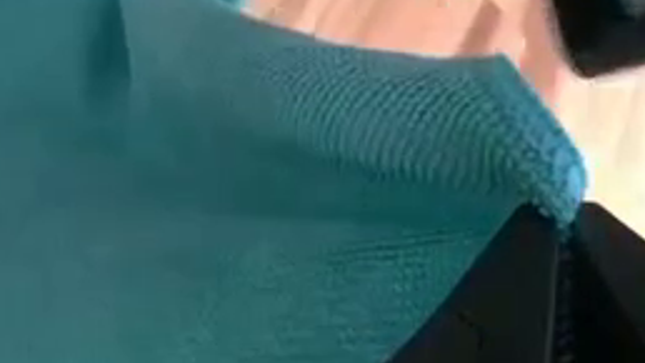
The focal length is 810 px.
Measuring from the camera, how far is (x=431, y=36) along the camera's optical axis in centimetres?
42.7

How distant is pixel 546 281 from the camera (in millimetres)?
79

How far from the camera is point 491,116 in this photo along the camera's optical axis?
0.112 m

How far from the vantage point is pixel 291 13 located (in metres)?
0.373

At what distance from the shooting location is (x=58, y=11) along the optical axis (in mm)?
300

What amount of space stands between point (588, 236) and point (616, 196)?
462 millimetres

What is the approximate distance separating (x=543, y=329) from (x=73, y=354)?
0.202 meters

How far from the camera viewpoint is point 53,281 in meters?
0.263

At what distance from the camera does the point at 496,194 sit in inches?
4.58

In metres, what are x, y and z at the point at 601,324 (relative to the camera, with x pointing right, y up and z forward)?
(0.028, -0.014, 0.078)

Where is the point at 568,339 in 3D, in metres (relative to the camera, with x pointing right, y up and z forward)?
(0.028, -0.018, 0.090)

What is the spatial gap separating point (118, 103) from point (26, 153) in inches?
1.29

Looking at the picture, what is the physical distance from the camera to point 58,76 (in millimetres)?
294

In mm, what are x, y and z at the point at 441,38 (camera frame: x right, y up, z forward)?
(65, 77, 432)

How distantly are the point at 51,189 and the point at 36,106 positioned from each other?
0.030 m

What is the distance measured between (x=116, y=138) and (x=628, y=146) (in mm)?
377

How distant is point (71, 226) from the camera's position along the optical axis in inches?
10.64
